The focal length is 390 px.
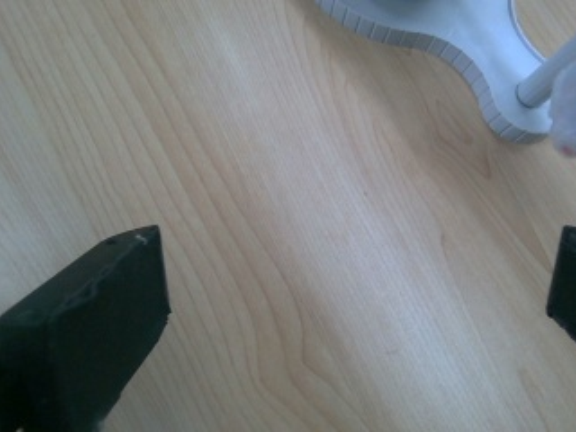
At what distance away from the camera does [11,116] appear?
0.243m

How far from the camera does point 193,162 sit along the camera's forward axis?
24.0 centimetres

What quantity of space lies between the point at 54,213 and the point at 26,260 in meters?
0.029

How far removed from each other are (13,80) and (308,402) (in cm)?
25.6

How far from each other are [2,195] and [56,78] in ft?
0.251

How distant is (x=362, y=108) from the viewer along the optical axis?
9.87 inches

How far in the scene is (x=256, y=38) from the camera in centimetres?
25.9

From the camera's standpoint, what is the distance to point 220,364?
8.53 inches

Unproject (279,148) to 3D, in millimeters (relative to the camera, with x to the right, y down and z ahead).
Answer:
(-4, -42, 243)

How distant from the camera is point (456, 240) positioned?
0.234m

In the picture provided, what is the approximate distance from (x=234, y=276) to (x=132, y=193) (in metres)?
0.077

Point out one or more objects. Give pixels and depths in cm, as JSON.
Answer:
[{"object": "white stand", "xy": [443, 35], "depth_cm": 25.0}]

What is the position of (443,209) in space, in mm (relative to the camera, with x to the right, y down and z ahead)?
(98, -4, 238)

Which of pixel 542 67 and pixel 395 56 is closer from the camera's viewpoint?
pixel 542 67

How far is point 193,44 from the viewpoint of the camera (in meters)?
0.257

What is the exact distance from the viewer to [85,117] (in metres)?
0.244

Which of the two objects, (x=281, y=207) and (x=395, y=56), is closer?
(x=281, y=207)

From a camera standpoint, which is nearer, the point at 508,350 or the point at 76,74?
the point at 508,350
